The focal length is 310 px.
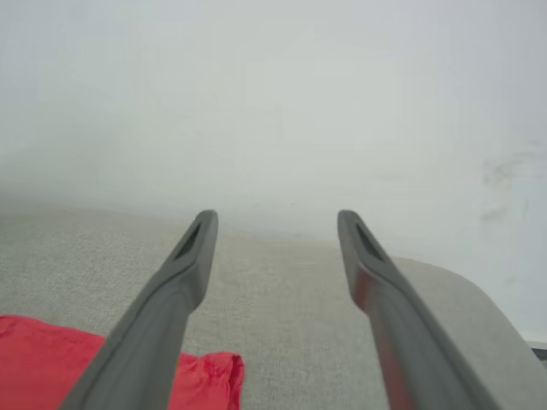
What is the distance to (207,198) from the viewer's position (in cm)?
58.1

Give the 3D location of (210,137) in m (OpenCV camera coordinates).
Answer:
(-0.110, -0.119, 0.525)

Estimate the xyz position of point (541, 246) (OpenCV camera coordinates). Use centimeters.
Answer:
(52.8, 8.1, 58.2)

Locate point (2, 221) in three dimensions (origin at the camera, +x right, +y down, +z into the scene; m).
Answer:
(-0.343, 0.021, 0.371)

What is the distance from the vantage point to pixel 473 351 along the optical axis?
306 millimetres

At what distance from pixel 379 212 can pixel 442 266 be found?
188 millimetres

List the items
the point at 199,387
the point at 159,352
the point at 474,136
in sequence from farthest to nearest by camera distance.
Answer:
the point at 474,136 > the point at 199,387 > the point at 159,352

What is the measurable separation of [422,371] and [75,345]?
0.271m

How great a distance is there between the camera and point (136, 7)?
0.443 m

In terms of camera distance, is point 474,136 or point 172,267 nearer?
point 172,267

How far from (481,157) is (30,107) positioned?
79.7 centimetres

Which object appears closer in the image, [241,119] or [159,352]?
[159,352]

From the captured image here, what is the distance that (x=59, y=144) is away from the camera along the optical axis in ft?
1.821

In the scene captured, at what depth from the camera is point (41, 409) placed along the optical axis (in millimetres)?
195

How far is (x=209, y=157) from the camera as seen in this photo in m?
0.543

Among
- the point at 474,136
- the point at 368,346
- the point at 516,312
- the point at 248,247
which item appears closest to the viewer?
the point at 368,346

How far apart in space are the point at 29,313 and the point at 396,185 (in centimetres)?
53.5

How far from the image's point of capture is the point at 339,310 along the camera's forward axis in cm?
32.0

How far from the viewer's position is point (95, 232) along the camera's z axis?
0.381 meters

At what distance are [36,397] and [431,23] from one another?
60.0cm

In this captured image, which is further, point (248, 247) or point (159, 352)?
point (248, 247)

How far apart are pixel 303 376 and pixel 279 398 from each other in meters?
0.028

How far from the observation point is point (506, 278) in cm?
62.1
